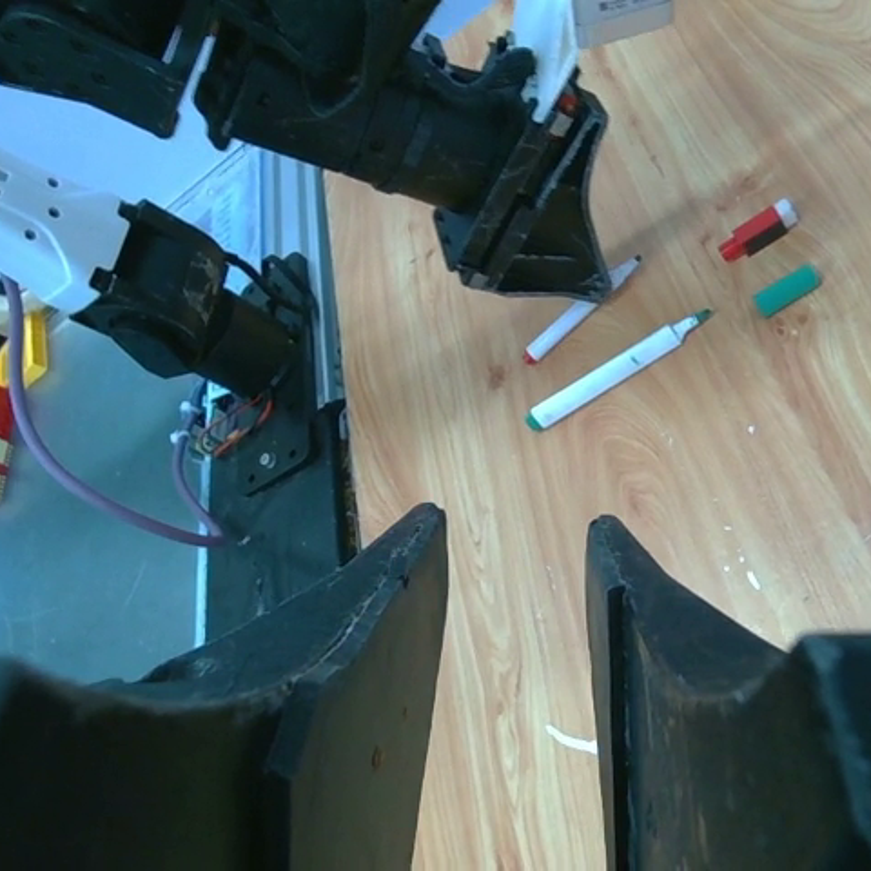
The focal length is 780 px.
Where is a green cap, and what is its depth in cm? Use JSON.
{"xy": [792, 289], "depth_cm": 36.8}
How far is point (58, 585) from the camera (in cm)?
63.4
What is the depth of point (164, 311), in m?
0.463
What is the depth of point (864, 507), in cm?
31.8
